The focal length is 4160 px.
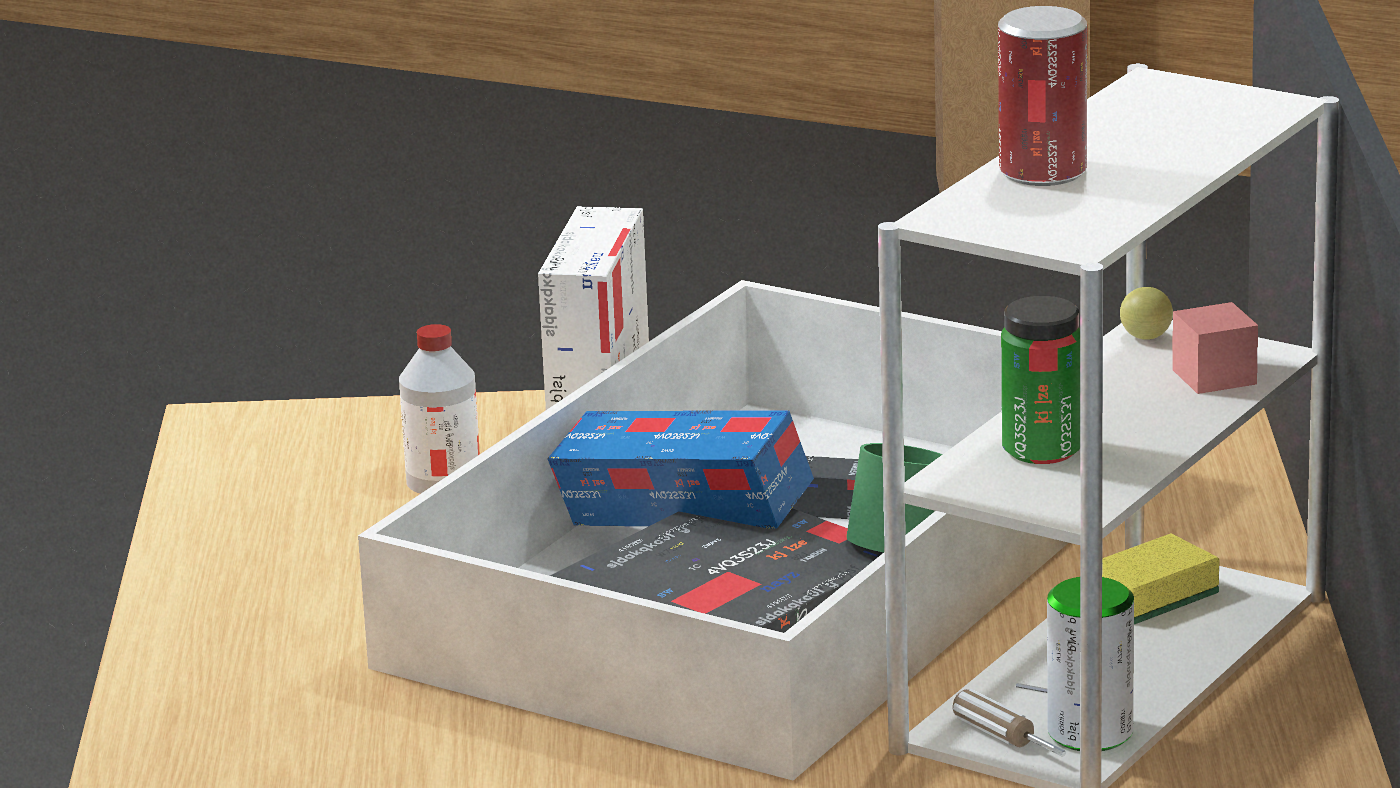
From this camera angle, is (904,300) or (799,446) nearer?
(799,446)

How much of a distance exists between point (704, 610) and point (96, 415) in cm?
280.3

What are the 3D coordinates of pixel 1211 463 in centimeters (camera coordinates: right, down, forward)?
(45.3, 6.2, 368.4)

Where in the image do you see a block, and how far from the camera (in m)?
(1215,347), 3.265 m

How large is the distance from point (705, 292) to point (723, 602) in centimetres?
300.5

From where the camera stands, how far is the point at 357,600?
3497 mm

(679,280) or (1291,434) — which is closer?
(1291,434)

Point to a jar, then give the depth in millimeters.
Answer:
(1041,379), 3133 millimeters

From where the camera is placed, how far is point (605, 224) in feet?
12.166

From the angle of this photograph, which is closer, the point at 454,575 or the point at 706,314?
the point at 454,575

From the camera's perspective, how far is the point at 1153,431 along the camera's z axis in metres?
3.215

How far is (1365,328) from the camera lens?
3186 mm

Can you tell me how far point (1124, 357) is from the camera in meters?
3.348

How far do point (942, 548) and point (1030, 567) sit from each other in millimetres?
175

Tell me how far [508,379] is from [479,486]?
2.585 meters

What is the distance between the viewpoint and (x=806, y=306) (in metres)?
3.758

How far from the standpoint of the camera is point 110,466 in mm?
5813

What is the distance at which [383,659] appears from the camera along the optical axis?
3370 mm

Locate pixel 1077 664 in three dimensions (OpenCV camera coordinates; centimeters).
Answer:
(28.7, 20.6, 316.1)
